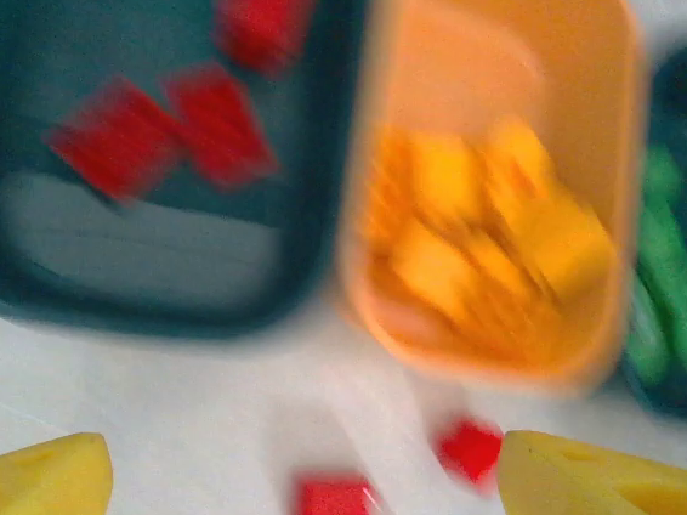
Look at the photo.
what's the in-plane offset to the red lego @ (263, 20) from the tool tip's line Answer: left by 0.018 m, up by 0.084 m
what's the in-plane offset to the orange tub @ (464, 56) from the tool tip's line Answer: right by 0.109 m, up by 0.066 m
what's the in-plane offset to the small red studded plastic brick @ (334, 507) from the tool tip's line Answer: right by 0.018 m, down by 0.148 m
How far is it, along the gripper's heading, from the fingertips to the red lego @ (263, 20)? Answer: 0.202 m
Report the depth value at the orange tub. Answer: 0.311 m
Would moving the gripper 0.06 m in its pointing direction leave it still before the small red studded plastic brick @ (334, 507)? Answer: yes
